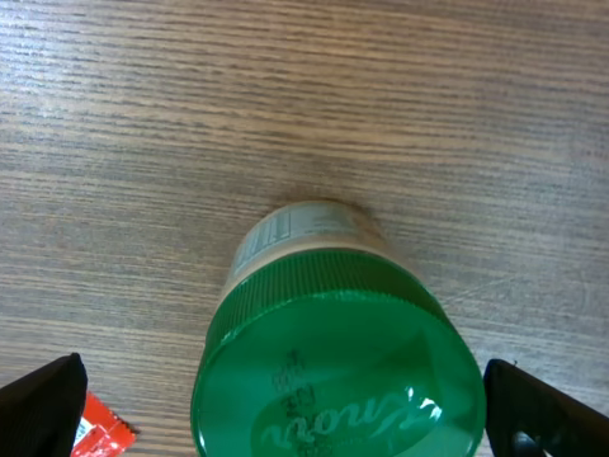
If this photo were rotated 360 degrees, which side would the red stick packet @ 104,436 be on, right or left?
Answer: Left.
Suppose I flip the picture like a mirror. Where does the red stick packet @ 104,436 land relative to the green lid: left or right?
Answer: Right.
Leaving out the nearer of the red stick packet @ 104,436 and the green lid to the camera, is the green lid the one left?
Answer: No.
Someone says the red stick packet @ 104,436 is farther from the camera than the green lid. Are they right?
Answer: Yes.
